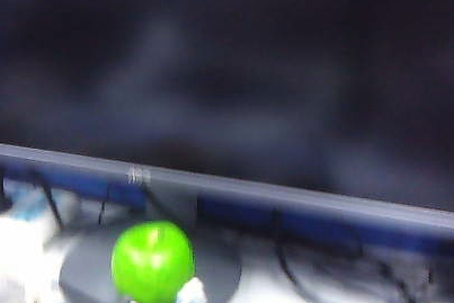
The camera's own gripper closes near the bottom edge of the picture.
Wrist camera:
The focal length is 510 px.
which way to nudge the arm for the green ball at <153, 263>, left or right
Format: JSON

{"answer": "left"}

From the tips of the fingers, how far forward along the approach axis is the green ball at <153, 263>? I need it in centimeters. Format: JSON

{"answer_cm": 25.8}

